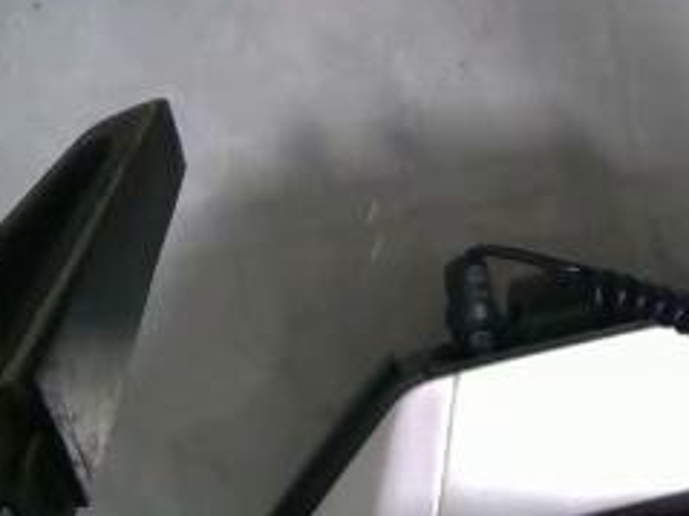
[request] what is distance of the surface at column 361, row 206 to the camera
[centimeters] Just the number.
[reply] 70.2
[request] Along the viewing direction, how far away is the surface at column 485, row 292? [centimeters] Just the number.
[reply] 50.6
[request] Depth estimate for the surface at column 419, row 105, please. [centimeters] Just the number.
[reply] 69.3
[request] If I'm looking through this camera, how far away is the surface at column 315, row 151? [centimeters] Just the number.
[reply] 69.8
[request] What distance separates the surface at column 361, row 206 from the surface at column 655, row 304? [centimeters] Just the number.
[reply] 28.6
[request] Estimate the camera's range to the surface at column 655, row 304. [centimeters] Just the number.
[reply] 46.3
